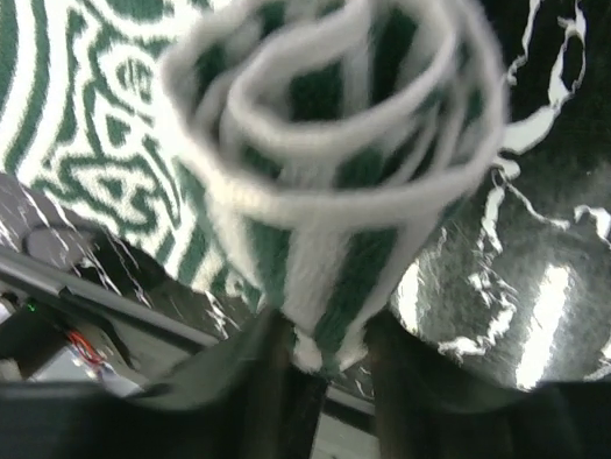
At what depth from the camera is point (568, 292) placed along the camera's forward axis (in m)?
0.15

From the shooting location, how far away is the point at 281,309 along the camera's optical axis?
117mm

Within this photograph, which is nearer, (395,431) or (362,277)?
(395,431)

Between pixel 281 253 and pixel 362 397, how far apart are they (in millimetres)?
207

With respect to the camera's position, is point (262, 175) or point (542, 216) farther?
point (542, 216)

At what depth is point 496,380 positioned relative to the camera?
0.20 meters

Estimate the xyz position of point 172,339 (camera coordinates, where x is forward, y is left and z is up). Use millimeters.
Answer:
(371, 107, -89)

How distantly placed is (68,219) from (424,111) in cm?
30.9

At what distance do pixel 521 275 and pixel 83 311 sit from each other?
39.6 cm

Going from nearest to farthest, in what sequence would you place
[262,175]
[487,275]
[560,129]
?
[262,175] → [560,129] → [487,275]

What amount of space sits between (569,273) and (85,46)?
0.629 ft

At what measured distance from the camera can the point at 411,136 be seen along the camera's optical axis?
9.0 centimetres

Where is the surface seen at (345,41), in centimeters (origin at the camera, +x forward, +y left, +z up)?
(9.1, -0.8, 3.7)

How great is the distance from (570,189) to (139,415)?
134mm

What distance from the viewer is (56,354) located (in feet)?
1.55

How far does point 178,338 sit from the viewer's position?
367 millimetres

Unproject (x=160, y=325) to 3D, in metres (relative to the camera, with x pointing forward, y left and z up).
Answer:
(0.369, 0.116, -0.077)

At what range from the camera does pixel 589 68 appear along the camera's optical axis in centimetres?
11.1

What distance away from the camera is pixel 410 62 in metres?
0.10

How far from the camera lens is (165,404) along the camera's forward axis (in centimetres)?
5.0

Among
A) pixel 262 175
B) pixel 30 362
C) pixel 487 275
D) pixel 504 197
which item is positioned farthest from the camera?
pixel 30 362

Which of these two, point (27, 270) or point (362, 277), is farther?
point (27, 270)

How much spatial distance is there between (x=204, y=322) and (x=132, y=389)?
0.802 feet
